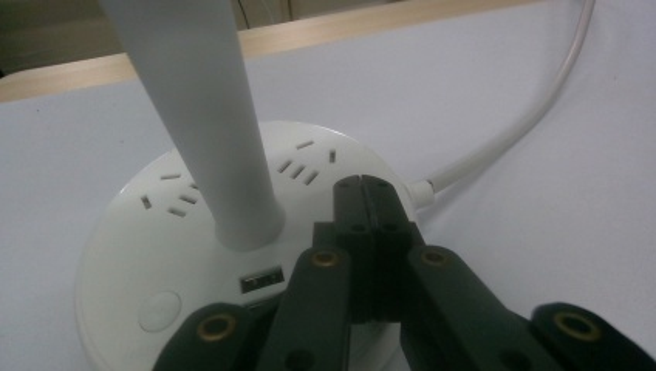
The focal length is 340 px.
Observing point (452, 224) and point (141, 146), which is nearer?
point (452, 224)

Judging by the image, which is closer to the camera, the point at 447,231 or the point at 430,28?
the point at 447,231

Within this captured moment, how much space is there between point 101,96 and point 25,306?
15.4 cm

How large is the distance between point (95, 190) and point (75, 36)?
1313mm

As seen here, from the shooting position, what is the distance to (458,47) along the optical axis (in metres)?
0.251

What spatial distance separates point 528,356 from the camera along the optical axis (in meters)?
0.045

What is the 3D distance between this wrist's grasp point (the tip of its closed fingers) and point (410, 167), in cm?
6.9

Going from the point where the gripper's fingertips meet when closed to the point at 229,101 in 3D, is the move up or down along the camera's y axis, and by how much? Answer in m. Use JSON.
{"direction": "up", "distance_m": 0.025}

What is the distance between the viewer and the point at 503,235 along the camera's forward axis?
0.141 m

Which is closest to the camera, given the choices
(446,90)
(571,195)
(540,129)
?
(571,195)

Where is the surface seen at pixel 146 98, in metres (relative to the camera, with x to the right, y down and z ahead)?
(-0.123, -0.059, 0.227)

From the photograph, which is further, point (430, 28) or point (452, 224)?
point (430, 28)

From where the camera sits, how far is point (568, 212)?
147mm

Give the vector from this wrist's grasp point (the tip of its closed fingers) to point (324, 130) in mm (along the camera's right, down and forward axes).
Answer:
(-12, -31, 36)

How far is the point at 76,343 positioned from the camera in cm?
12.1

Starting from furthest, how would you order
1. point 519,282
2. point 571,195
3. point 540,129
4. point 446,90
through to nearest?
point 446,90 → point 540,129 → point 571,195 → point 519,282

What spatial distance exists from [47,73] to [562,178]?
416 millimetres

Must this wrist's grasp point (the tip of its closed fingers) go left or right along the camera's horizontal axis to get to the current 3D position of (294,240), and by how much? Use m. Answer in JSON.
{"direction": "left", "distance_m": 0.021}

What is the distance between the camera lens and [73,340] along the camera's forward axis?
0.121 meters

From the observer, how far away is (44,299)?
133mm

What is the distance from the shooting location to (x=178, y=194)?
0.127 metres

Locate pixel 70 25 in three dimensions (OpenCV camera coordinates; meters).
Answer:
(-0.857, -0.534, 1.111)

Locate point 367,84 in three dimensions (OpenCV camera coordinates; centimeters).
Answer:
(2.7, -6.7, 22.3)

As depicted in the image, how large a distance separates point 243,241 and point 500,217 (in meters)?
0.111

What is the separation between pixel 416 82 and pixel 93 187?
200mm

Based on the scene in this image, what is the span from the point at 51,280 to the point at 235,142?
119mm

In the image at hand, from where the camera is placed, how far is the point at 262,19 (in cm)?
124.7
